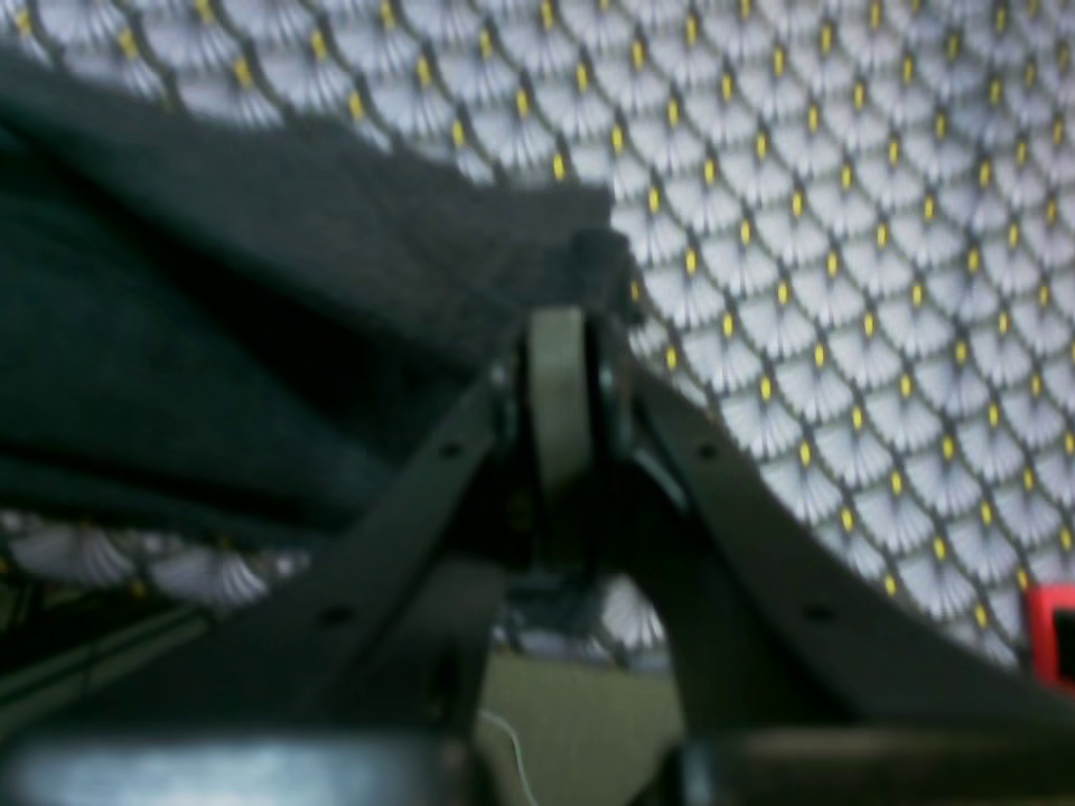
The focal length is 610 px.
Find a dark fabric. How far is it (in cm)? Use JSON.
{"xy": [190, 306], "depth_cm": 18.2}
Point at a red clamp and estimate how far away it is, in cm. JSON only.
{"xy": [1052, 597], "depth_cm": 23.7}
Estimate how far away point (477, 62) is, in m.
0.230
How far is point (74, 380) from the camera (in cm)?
17.8
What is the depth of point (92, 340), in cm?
18.1
